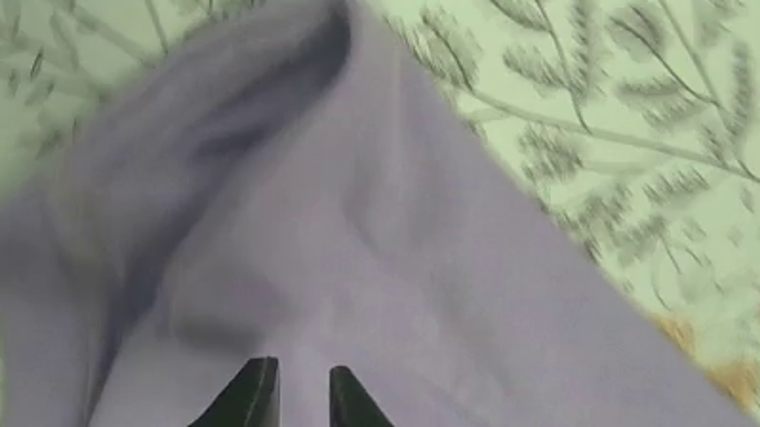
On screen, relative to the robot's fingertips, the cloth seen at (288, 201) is higher.
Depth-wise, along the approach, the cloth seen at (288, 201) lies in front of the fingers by 3.2cm.
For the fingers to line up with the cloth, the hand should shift 0.2cm to the left.
